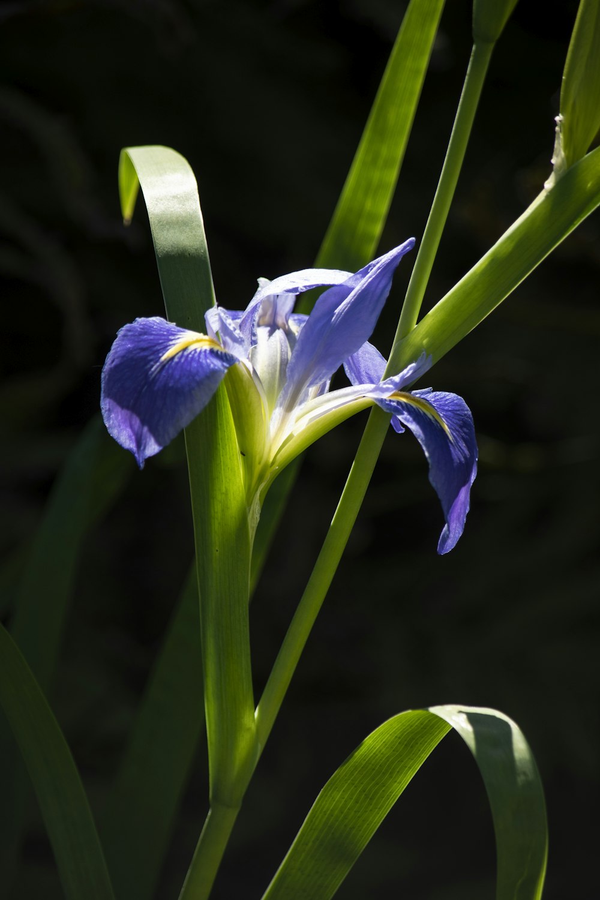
Q1. How much distance separates the camera from the veined purple petal seen at <341, 322> in inches? Tell me briefly.
A1. 11.9 inches, roughly.

Q2. At what distance from the camera does the light green leaf sheath seen at <204, 471> appear in inches? Tell me briefly.
A2. Around 12.0 inches.

Q3. Does the green stem seen at <321, 572> lie beyond 5 inches of the camera? (Y/N)
A3. Y

Q4. What's the depth to the green stalk seen at <374, 420> in inches? Tell me briefly.
A4. 12.2 inches.

Q5. please estimate depth for the purple iris flower seen at <287, 381>
In inches, please. Tell me briefly.
A5. Approximately 12.3 inches.

